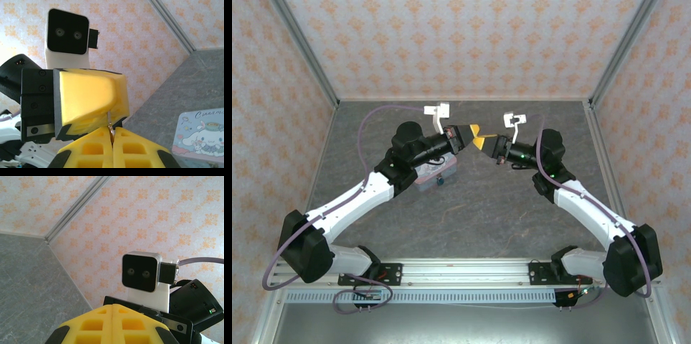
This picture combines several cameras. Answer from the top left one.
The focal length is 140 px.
- Would you say the spot at pixel <31, 41> lies more than 11 inches from where the camera is? Yes or no?
= yes
- Please tell me the depth of the spot at pixel <163, 108> as seen from the camera. I need it in inches. Leave out the unit.
= 23.5
- Depth estimate for the spot at pixel <58, 38>, please. I need it in inches. Leave out the unit.
= 5.5
- From the camera, how far is the key near <111, 130>? I need it in inches. Leave out the unit.
= 3.3
- Would you say the spot at pixel <69, 34> lies more than 10 inches from where the camera is? Yes or no?
= no
- Who's closer to the camera, the spot at pixel <38, 6> or the spot at pixel <63, 34>?
= spot at pixel <63, 34>
- What depth does the camera see the spot at pixel <71, 78> at? I need it in inches. Leave out the unit.
= 3.3
